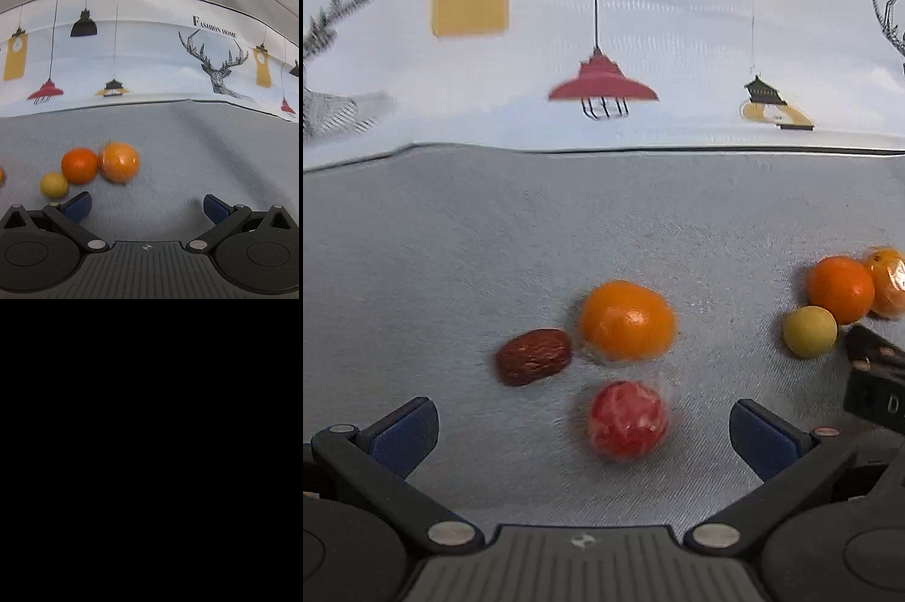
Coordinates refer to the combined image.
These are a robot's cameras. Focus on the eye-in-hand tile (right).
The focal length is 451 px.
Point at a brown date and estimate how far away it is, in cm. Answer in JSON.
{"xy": [533, 355], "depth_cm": 18.7}
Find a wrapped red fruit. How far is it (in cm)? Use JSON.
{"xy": [626, 421], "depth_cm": 16.3}
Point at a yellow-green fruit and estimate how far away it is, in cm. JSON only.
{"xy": [809, 331], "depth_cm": 19.8}
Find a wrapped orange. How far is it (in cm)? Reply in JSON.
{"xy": [626, 319], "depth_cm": 18.3}
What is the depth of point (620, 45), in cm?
32.0
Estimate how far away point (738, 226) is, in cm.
25.0
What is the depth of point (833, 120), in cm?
31.9
